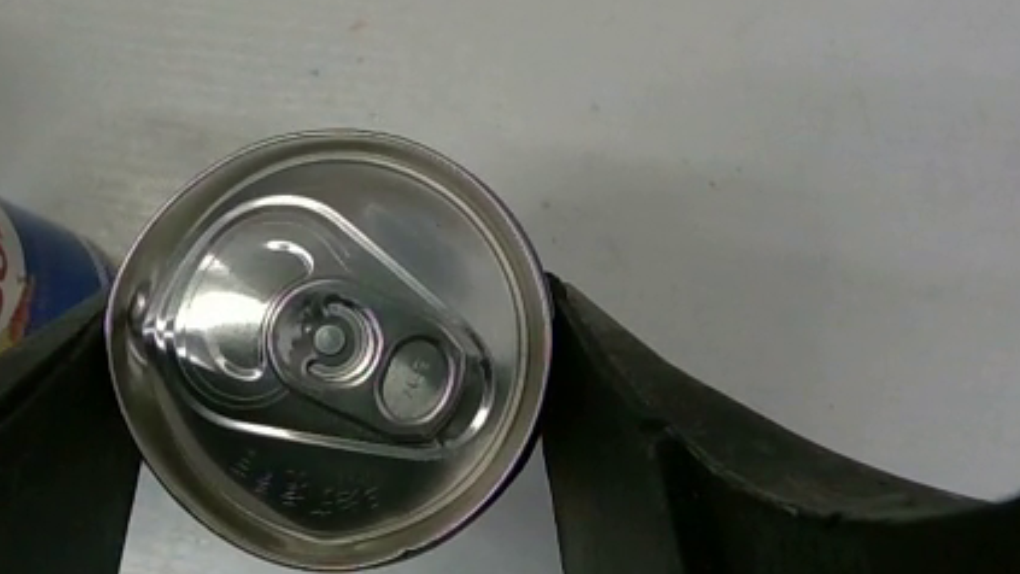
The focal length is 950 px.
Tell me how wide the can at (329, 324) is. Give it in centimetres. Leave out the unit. 5.3
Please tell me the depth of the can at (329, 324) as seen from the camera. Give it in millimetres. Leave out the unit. 117
